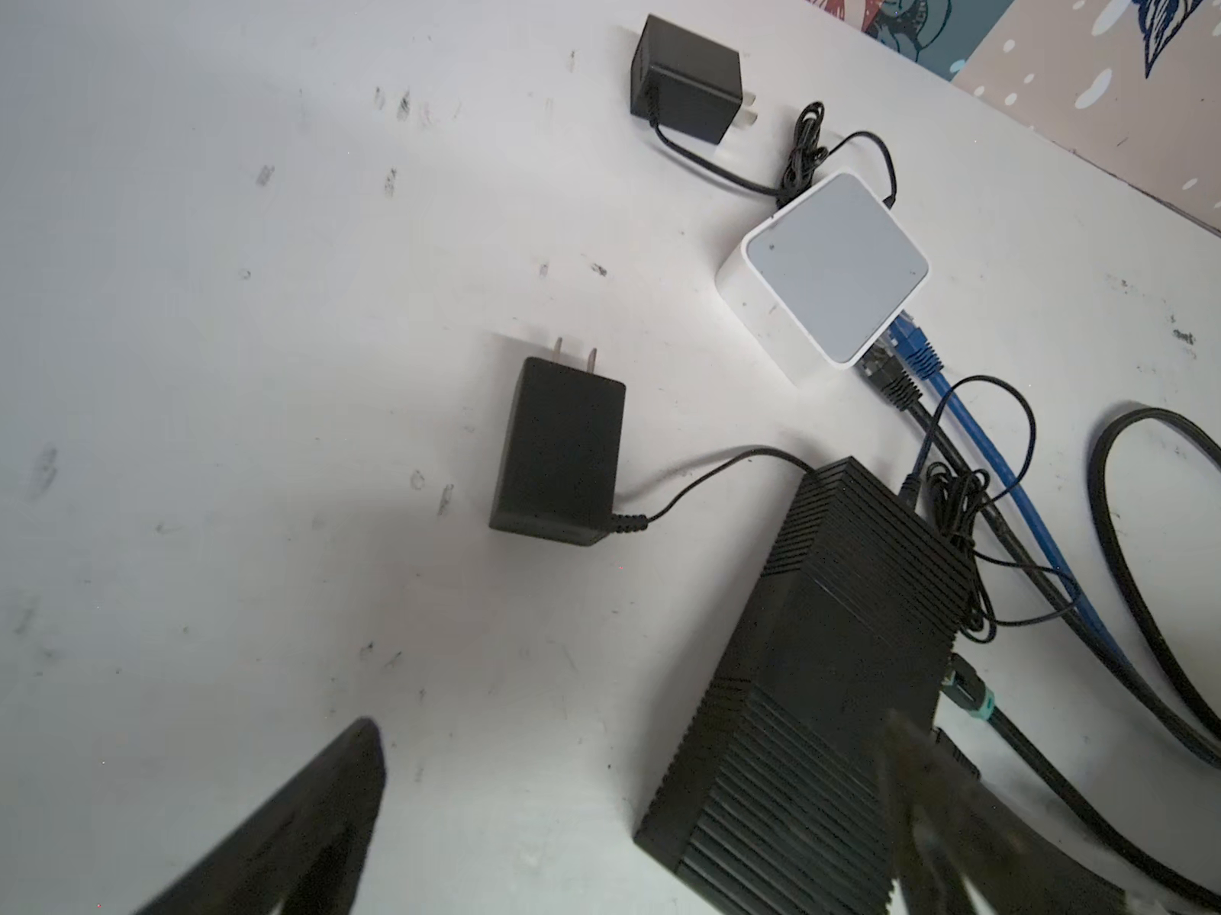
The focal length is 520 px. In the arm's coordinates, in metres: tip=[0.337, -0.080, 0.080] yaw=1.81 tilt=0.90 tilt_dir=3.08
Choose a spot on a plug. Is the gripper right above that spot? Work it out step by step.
Plug: pixel (565, 427)
Going straight down, the gripper lands at: (538, 715)
Offset right in the image ≈ -0.001 m
Offset up in the image ≈ 0.077 m
Image right, in the arm's axes = (cos(yaw), sin(yaw)) = (cos(1.81), sin(1.81)) = (-0.237, 0.972)
Image up, in the arm's axes = (-sin(yaw), cos(yaw)) = (-0.972, -0.237)
Move = offset right × image right + offset up × image up = -0.001 × (-0.237, 0.972) + 0.077 × (-0.972, -0.237) = (-0.075, -0.019) m
Goal = tip + move = (0.337, -0.080) + (-0.075, -0.019) = (0.262, -0.099) m
Distance to move = √((-0.075)² + (-0.019)²) = 0.077 m
Lined up (within 0.02 m)? 0.077 ≥ 0.02, so no
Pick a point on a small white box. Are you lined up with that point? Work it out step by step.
Small white box: pixel (819, 277)
Going straight down, the gripper lands at: (538, 715)
Offset right in the image ≈ 0.111 m
Offset up in the image ≈ 0.160 m
Image right, in the arm's axes = (cos(yaw), sin(yaw)) = (cos(1.81), sin(1.81)) = (-0.237, 0.972)
Image up, in the arm's axes = (-sin(yaw), cos(yaw)) = (-0.972, -0.237)
Move = offset right × image right + offset up × image up = 0.111 × (-0.237, 0.972) + 0.160 × (-0.972, -0.237) = (-0.182, 0.070) m
Goal = tip + move = (0.337, -0.080) + (-0.182, 0.070) = (0.155, -0.010) m
Distance to move = √((-0.182)² + 0.070²) = 0.195 m
Lined up (within 0.02 m)? 0.195 ≥ 0.02, so no
